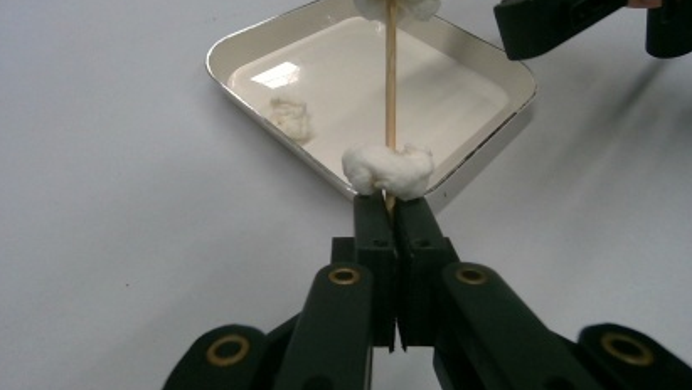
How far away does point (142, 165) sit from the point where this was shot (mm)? 175 mm.
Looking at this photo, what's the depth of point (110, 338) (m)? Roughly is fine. It's roughly 0.13 m from the lens.
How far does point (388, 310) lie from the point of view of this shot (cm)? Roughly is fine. That's 7 cm.
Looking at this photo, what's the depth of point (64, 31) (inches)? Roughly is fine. Maybe 9 in.
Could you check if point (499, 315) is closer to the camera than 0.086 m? Yep
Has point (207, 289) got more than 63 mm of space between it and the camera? Yep
